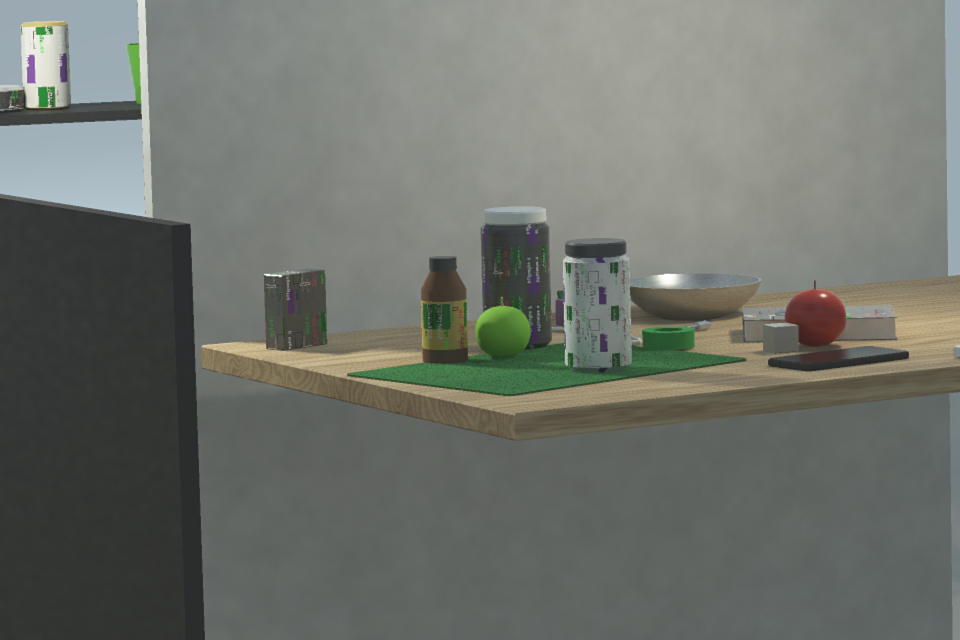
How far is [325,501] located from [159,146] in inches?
18.89

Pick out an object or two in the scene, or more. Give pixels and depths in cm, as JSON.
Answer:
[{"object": "box", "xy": [295, 309], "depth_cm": 446.9}, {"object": "jar", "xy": [597, 305], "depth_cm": 417.5}]

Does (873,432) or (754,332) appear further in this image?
(873,432)

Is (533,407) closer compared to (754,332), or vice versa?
(533,407)

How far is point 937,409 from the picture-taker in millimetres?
5176

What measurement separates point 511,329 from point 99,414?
1.945ft

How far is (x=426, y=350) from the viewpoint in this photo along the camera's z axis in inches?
169.49

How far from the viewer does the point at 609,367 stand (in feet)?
13.73

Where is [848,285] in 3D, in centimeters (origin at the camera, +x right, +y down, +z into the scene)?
(46.0, -4.3, 496.7)

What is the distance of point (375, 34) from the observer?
15.479 ft

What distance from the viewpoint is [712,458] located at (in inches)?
197.22

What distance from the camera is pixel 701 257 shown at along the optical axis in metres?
4.97

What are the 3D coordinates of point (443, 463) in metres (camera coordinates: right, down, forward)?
(-0.044, 0.174, 4.816)

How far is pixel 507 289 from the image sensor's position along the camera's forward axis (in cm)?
438.6

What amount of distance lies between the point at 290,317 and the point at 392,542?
43.8cm

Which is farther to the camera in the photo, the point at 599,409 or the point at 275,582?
the point at 275,582

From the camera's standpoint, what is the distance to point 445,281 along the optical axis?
14.079 ft

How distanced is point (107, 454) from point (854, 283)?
1493 mm
